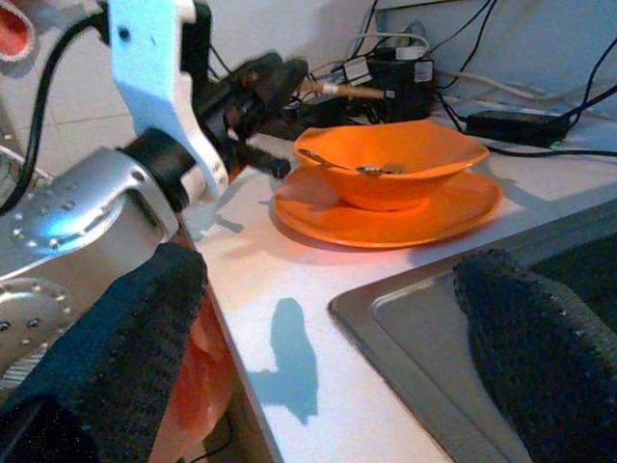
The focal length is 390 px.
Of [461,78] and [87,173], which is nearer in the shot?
[87,173]

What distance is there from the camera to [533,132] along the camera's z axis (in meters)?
0.541

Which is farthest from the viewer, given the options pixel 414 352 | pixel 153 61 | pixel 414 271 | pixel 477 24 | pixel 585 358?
pixel 477 24

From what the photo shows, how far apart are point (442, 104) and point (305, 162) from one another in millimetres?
493

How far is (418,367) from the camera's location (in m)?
0.218

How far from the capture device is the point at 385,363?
0.222 metres

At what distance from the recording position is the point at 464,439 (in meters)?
0.180

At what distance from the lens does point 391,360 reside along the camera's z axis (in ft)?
0.734

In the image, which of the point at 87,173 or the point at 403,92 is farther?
the point at 403,92

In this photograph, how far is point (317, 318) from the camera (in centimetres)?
26.6

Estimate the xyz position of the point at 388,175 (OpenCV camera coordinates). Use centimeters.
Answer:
(6.5, -4.3, 31.9)

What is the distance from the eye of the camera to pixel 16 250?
0.171 meters

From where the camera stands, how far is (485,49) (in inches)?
24.86

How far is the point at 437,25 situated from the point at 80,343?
82.4cm

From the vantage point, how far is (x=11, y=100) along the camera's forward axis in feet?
2.287

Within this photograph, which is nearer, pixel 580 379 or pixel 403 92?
pixel 580 379

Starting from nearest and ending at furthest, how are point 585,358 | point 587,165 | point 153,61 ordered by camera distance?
point 585,358 < point 153,61 < point 587,165

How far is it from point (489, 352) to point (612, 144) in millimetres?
550

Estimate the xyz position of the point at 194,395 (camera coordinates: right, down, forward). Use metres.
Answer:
(-0.140, 0.205, 0.470)

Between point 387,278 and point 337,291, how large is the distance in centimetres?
3.8

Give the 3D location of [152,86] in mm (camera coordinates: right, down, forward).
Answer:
(-79, -72, 195)

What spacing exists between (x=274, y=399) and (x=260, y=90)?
189mm

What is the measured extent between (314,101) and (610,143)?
408 millimetres
